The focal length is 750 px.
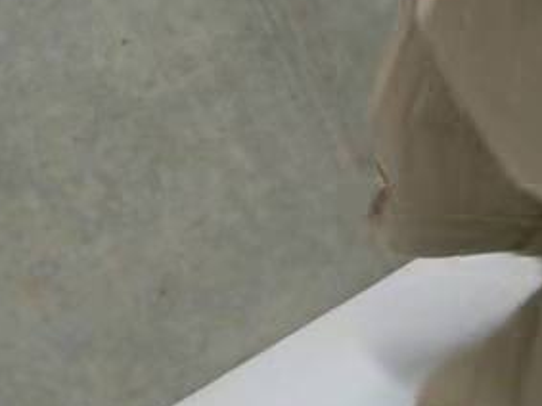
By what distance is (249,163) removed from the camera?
708mm

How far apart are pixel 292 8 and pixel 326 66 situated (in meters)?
0.064

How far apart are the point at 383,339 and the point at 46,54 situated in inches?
14.75

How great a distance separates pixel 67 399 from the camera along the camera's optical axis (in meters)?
0.706

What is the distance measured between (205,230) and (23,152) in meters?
0.173

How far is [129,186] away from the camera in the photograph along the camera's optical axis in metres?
0.685

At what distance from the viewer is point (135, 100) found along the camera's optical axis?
67.2 centimetres

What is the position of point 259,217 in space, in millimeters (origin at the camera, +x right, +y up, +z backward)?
(-9, -12, -720)

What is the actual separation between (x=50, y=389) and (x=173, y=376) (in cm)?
10.7

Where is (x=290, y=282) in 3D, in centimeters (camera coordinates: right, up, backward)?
(2.0, -7.5, -73.8)

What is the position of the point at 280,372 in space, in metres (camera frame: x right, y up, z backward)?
(0.010, -0.148, -0.683)

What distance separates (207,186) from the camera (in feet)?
2.303

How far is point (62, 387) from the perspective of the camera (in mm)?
703

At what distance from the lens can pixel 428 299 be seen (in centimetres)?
66.9

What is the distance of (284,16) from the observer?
0.691m

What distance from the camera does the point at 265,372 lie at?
697mm

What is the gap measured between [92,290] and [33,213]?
0.086m

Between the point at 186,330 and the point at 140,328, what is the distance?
42 millimetres
